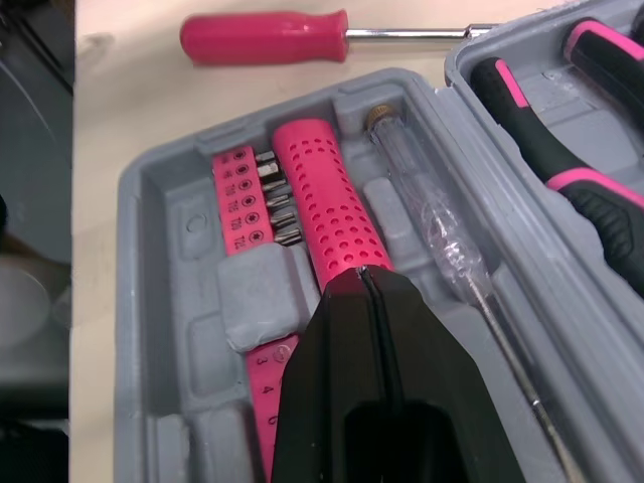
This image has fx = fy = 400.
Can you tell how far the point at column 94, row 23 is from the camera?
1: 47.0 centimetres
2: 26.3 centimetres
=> 2
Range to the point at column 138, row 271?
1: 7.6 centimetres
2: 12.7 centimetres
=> 2
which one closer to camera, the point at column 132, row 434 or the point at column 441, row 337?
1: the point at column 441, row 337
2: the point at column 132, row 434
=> 1
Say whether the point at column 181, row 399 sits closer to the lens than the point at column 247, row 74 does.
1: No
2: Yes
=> 2
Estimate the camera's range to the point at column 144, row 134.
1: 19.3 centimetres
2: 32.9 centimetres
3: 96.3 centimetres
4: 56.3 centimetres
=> 1
